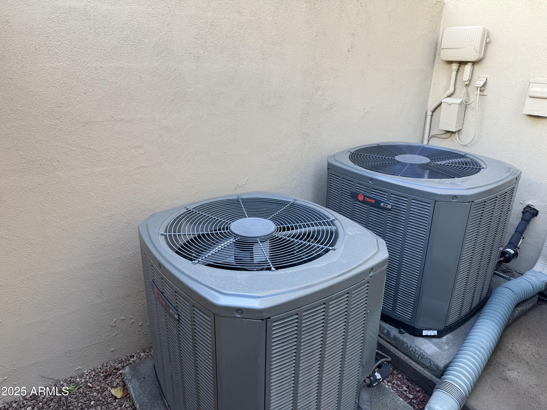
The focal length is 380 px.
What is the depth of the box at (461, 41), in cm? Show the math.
Edge pixels: (441, 43), (485, 43)
Actual size ≈ 27.1 cm
Size in the image = 485 − 441 = 44 px
Distance = focal length × actual size / size in the image = 380 × 27.1 / 44 = 234.0 cm
